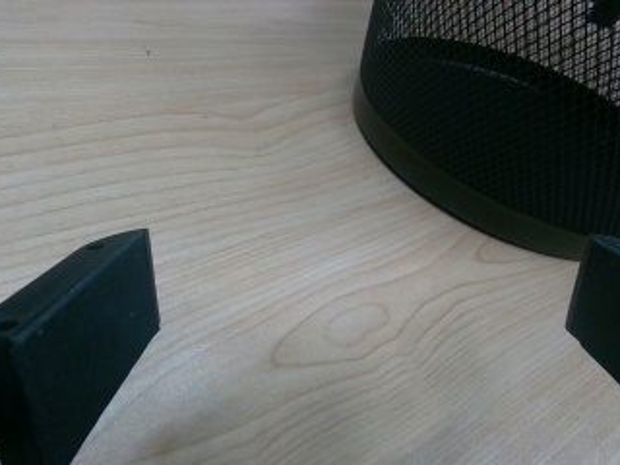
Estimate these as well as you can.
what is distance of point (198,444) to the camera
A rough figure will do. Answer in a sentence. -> The estimated depth of point (198,444) from the camera is 108 mm.
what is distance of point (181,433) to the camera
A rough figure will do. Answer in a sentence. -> The estimated depth of point (181,433) from the camera is 109 mm.
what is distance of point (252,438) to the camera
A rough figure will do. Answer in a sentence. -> The estimated depth of point (252,438) from the camera is 111 mm.
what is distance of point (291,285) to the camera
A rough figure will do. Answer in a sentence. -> The estimated depth of point (291,285) from the camera is 147 mm.
